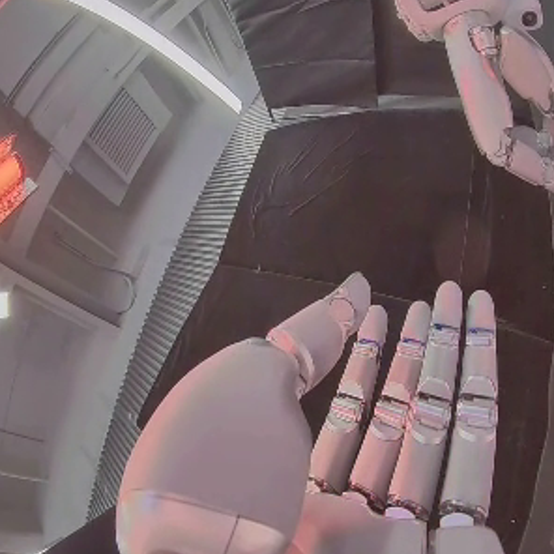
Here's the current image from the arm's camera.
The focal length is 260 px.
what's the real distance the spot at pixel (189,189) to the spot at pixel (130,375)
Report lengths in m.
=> 1.133 meters
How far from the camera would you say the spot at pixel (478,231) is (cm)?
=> 64.6 centimeters
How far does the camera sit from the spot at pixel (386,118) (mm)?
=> 1111 millimeters
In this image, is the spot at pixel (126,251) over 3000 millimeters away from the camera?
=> No
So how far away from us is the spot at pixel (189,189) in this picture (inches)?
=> 73.4 inches
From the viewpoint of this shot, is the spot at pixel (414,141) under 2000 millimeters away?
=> Yes
